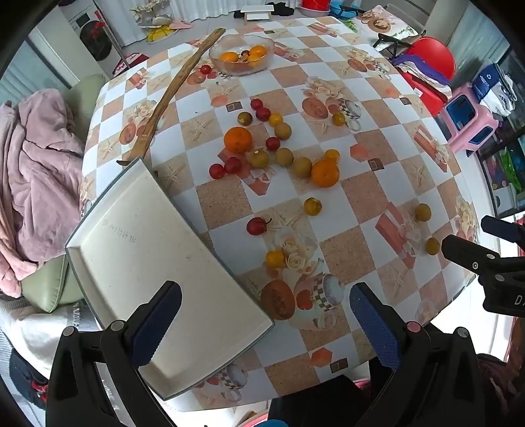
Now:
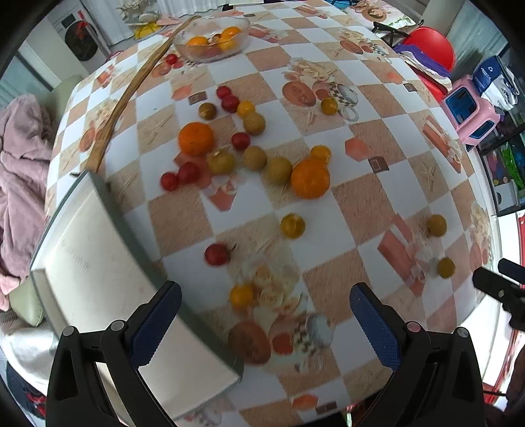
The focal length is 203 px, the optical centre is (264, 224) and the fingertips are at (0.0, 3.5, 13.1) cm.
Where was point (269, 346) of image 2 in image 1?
[294, 301]
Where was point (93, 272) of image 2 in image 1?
[139, 245]
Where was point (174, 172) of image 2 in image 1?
[222, 165]
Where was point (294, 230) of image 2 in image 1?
[314, 209]
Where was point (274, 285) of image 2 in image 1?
[299, 251]
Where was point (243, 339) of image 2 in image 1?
[273, 296]
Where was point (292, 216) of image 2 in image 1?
[312, 199]
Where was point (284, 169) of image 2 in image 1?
[306, 166]
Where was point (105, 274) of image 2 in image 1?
[152, 246]
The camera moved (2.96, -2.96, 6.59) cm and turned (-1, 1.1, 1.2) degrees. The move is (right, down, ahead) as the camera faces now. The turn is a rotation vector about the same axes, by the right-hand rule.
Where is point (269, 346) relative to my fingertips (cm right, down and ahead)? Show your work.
In image 1: (294, 301)
Lens distortion: too large to triangulate
Depth ≈ 17.7 cm
Right of the camera ≈ 0.5 cm
Down from the camera ≈ 12.3 cm
From the fingertips = (right, down, depth) − fingertips = (0.5, 12.3, 17.7) − (0.0, 3.5, 13.1) = (0.5, 8.8, 4.6) cm
Would the fingertips close on that exact spot? no
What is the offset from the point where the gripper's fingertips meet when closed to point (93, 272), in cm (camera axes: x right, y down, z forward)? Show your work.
In image 1: (139, 245)
Lens distortion: too large to triangulate
Depth ≈ 17.9 cm
Right of the camera ≈ -21.2 cm
Down from the camera ≈ 6.0 cm
From the fingertips = (right, down, depth) − fingertips = (-21.2, 6.0, 17.9) − (0.0, 3.5, 13.1) = (-21.2, 2.5, 4.8) cm
Would the fingertips close on that exact spot? no
